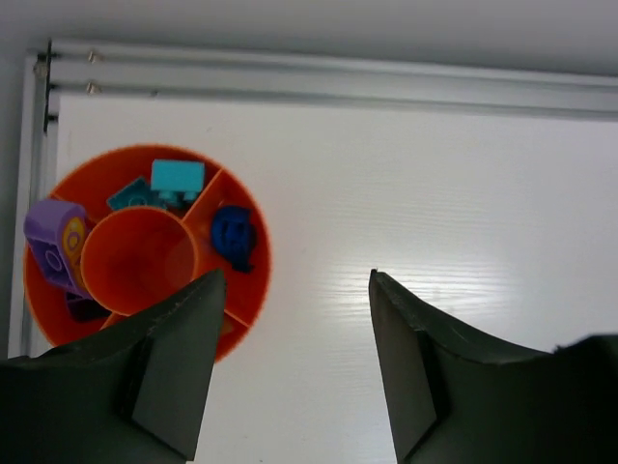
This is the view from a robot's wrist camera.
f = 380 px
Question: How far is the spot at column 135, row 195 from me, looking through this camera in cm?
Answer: 27.4 cm.

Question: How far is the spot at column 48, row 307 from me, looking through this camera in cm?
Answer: 23.2 cm.

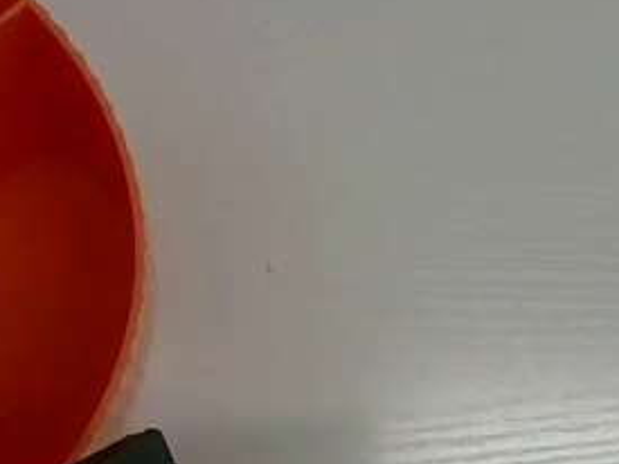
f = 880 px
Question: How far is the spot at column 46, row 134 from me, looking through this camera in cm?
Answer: 24.1 cm.

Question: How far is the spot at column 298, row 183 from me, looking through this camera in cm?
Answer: 29.0 cm.

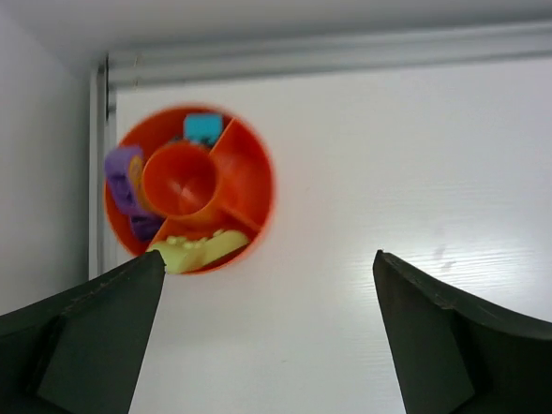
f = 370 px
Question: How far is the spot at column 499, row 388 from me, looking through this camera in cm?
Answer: 6.3 cm.

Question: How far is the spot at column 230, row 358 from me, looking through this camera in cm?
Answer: 37.9 cm.

